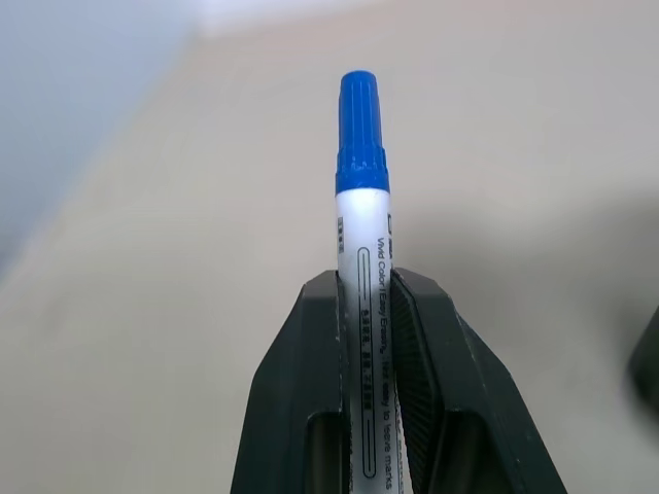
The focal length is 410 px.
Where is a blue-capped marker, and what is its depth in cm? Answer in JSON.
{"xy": [362, 175], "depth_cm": 9.5}
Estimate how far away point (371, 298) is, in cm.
8.9
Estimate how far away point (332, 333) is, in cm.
6.8
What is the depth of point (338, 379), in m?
0.060
